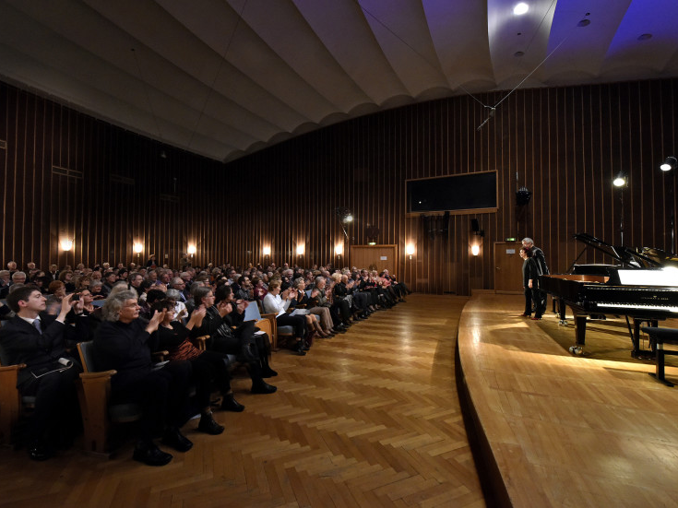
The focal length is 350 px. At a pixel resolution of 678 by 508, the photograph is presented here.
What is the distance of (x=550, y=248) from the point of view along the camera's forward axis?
9.85m

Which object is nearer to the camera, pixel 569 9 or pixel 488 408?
pixel 488 408

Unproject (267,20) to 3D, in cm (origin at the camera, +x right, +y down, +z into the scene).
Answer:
(-160, -525, 779)

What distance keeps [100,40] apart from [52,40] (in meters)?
1.00

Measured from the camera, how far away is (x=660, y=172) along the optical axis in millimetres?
9057

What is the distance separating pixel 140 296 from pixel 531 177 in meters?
10.4

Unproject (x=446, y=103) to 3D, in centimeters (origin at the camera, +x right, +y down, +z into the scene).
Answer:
(348, -486, 1125)

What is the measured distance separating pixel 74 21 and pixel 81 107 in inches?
125

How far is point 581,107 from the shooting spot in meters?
9.78

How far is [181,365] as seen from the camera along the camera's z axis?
2.27 metres

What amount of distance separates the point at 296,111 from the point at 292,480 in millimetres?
11751

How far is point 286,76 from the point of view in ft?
33.1

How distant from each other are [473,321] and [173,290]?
4.12m

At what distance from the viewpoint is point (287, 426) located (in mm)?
2400

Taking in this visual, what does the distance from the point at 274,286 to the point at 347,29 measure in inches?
275

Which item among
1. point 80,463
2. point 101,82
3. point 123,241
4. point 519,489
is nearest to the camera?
point 519,489

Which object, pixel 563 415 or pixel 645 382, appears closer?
pixel 563 415

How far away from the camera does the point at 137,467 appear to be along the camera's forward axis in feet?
6.39

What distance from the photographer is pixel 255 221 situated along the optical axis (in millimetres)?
14457

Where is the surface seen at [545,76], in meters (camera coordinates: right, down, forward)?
(5.66, -4.88, 9.58)

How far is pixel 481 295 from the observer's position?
399 inches

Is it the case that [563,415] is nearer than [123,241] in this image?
Yes

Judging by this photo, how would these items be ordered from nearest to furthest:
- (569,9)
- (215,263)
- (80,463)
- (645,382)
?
(80,463) → (645,382) → (569,9) → (215,263)
